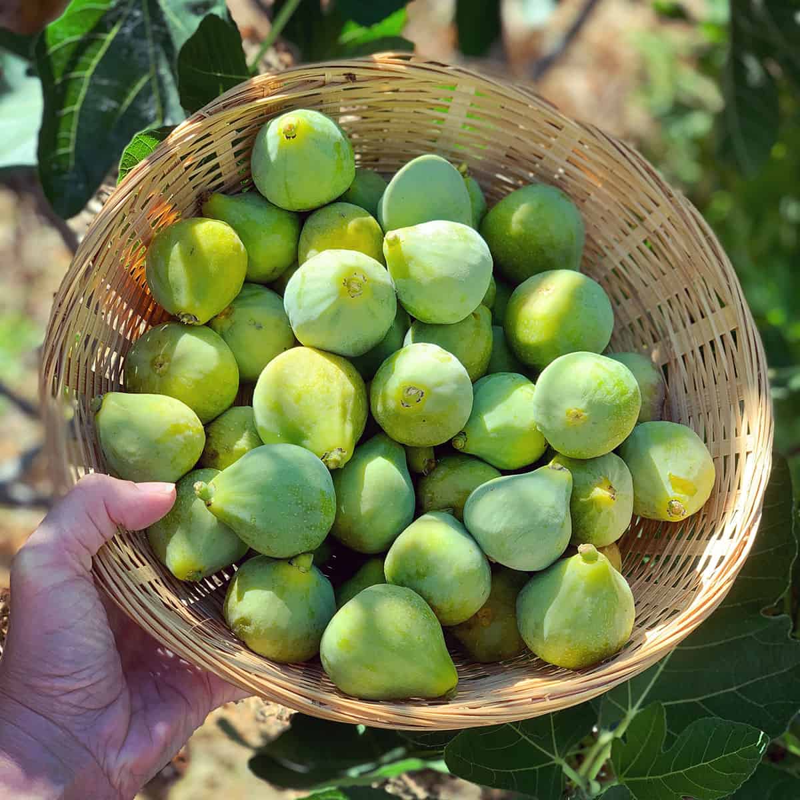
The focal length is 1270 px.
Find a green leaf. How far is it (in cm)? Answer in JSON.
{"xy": [211, 61], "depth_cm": 56.8}
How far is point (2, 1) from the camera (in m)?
0.76
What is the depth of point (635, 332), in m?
0.60
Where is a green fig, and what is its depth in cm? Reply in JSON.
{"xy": [275, 500], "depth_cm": 48.0}
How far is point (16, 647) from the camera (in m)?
0.47
